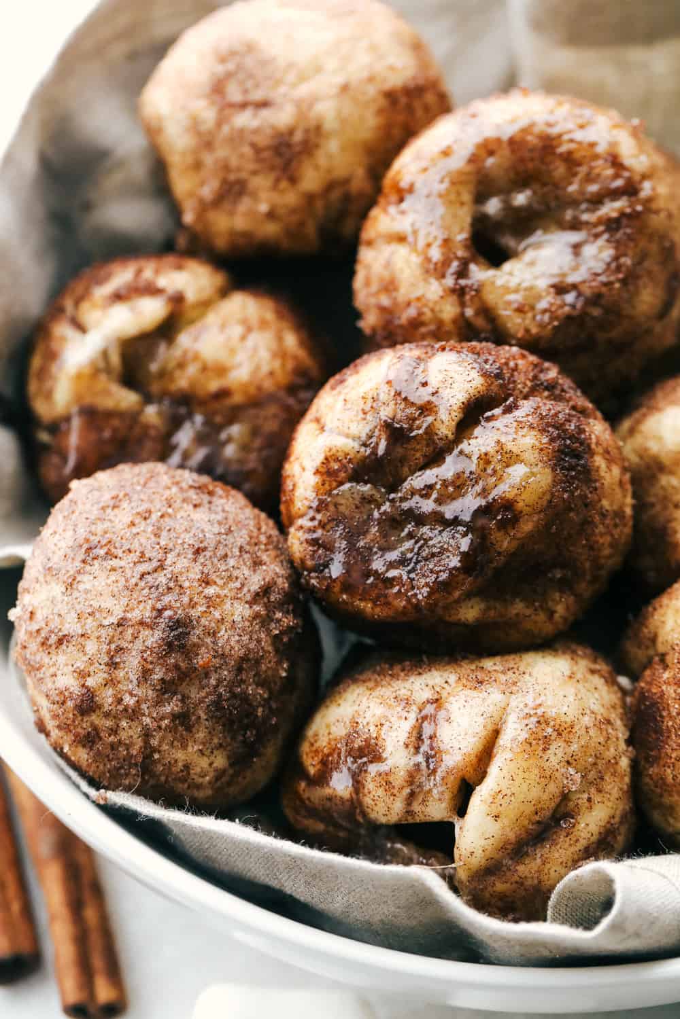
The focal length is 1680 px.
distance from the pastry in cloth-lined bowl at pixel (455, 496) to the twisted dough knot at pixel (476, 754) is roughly 4.8 centimeters
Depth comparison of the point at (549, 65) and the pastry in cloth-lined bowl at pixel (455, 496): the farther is the point at (549, 65).
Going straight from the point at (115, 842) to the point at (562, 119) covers 17.0 centimeters.
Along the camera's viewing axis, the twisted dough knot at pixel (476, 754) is 30.5 centimeters out.
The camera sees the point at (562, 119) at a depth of 34.5 centimeters.
